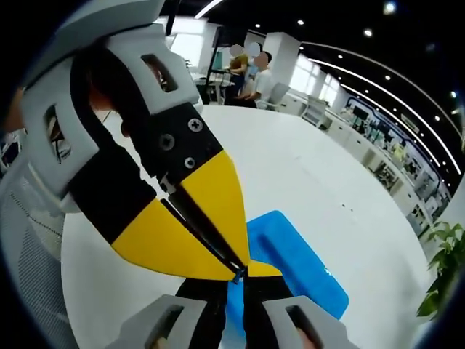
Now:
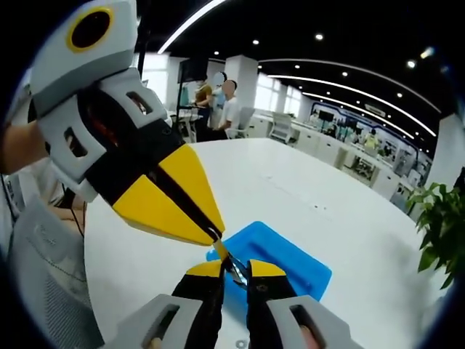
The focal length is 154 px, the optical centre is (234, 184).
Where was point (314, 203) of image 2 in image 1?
[341, 200]
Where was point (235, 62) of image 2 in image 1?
[276, 39]
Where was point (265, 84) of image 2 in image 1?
[304, 66]
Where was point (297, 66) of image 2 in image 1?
[340, 56]
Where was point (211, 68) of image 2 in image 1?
[249, 39]
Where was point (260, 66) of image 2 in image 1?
[302, 47]
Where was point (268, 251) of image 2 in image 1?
[280, 251]
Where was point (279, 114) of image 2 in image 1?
[314, 99]
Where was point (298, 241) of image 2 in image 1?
[316, 244]
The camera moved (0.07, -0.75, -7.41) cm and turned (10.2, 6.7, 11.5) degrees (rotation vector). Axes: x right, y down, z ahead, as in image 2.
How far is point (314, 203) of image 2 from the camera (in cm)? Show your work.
In image 1: (341, 200)
Lens distortion: too large to triangulate
Depth ≈ 44.4 cm
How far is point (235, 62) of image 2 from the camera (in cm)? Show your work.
In image 1: (276, 39)
Lens distortion: too large to triangulate
Depth ≈ 298.0 cm
